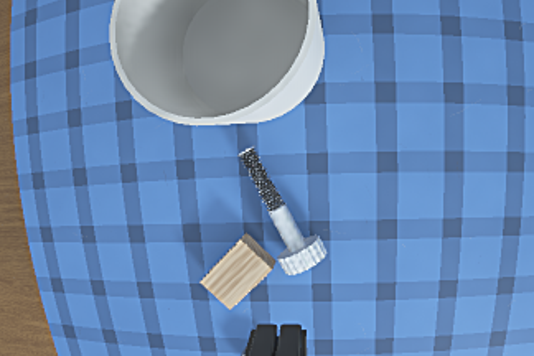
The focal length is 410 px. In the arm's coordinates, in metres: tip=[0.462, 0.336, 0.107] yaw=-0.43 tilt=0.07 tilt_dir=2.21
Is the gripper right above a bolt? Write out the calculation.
Bolt: pixel (285, 224)
Going straight down, the gripper lands at: (305, 250)
Offset right in the image ~ -0.012 m
Offset up in the image ~ 0.014 m
Image right, in the arm's axes = (cos(yaw), sin(yaw)) = (cos(-0.43), sin(-0.43)) = (0.909, -0.417)
Image up, in the arm's axes = (-sin(yaw), cos(yaw)) = (0.417, 0.909)
Move = offset right * image right + offset up * image up = -0.012 * (0.909, -0.417) + 0.014 * (0.417, 0.909) = (-0.005, 0.018) m
New position = tip + move = (0.462, 0.336) + (-0.005, 0.018) = (0.457, 0.354) m
Length of the move = sqrt((-0.005)**2 + 0.018**2) = 0.019 m
Lined up (within 0.02 m)? 0.019 < 0.02, so yes
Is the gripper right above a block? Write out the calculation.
Block: pixel (238, 271)
Going straight down, the gripper lands at: (305, 250)
Offset right in the image ~ -0.044 m
Offset up in the image ~ -0.017 m
Image right, in the arm's axes = (cos(yaw), sin(yaw)) = (cos(-0.43), sin(-0.43)) = (0.909, -0.417)
Image up, in the arm's axes = (-sin(yaw), cos(yaw)) = (0.417, 0.909)
Move = offset right * image right + offset up * image up = -0.044 * (0.909, -0.417) + (-0.017) * (0.417, 0.909) = (-0.047, 0.003) m
New position = tip + move = (0.462, 0.336) + (-0.047, 0.003) = (0.415, 0.339) m
Length of the move = sqrt((-0.047)**2 + 0.003**2) = 0.047 m
Lined up (within 0.02 m)? 0.047 >= 0.02, so no
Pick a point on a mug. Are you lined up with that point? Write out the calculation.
Mug: pixel (223, 22)
Going straight down, the gripper lands at: (305, 250)
Offset right in the image ~ -0.049 m
Offset up in the image ~ 0.138 m
Image right, in the arm's axes = (cos(yaw), sin(yaw)) = (cos(-0.43), sin(-0.43)) = (0.909, -0.417)
Image up, in the arm's axes = (-sin(yaw), cos(yaw)) = (0.417, 0.909)
Move = offset right * image right + offset up * image up = -0.049 * (0.909, -0.417) + 0.138 * (0.417, 0.909) = (0.013, 0.146) m
New position = tip + move = (0.462, 0.336) + (0.013, 0.146) = (0.475, 0.482) m
Length of the move = sqrt(0.013**2 + 0.146**2) = 0.147 m
Lined up (within 0.02 m)? 0.147 >= 0.02, so no
